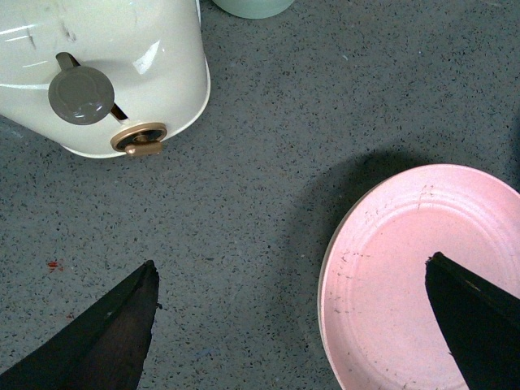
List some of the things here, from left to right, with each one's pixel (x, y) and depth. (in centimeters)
- white toaster: [93, 78]; 12.6 cm
- pink plate: [379, 330]; 27.0 cm

